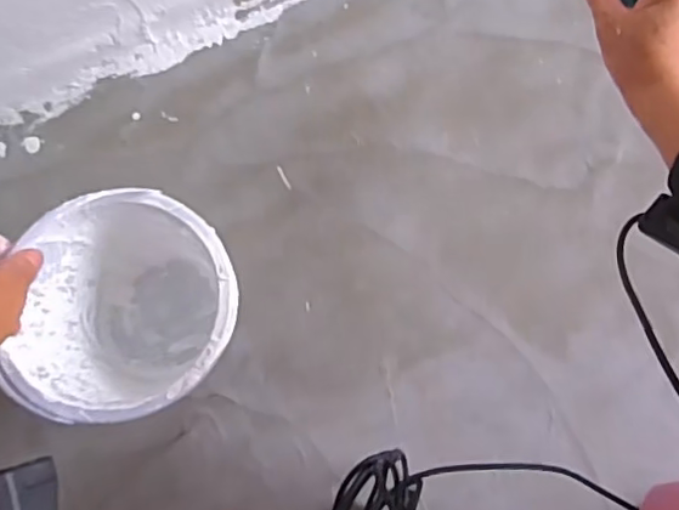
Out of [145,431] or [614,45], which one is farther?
[145,431]

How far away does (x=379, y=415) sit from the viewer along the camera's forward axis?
2.204 feet

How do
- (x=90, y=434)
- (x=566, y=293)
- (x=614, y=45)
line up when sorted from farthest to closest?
(x=90, y=434) > (x=566, y=293) > (x=614, y=45)

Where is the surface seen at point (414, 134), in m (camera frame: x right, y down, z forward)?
(0.076, -0.120, 0.688)

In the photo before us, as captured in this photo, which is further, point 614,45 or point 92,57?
point 92,57

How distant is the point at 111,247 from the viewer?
70.9 centimetres

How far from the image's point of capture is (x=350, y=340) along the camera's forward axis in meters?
0.687

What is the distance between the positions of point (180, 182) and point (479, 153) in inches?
11.59

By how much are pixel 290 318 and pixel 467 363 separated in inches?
6.85

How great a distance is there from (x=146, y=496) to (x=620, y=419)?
1.461 ft

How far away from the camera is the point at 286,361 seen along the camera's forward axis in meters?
0.693

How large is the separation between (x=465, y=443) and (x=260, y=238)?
27.6 cm

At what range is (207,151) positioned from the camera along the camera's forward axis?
2.360ft

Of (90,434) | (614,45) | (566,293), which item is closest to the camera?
(614,45)

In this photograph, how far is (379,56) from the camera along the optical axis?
694mm

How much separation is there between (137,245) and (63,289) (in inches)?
3.38

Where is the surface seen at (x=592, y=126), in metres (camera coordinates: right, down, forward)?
(0.249, -0.126, 0.657)

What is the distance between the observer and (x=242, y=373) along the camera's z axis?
0.701 metres

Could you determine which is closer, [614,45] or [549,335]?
[614,45]

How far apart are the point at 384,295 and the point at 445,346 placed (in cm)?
7.6

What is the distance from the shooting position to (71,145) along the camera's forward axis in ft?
2.447

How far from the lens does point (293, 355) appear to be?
69.2 centimetres

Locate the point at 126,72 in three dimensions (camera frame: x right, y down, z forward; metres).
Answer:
(-0.210, -0.185, 0.737)
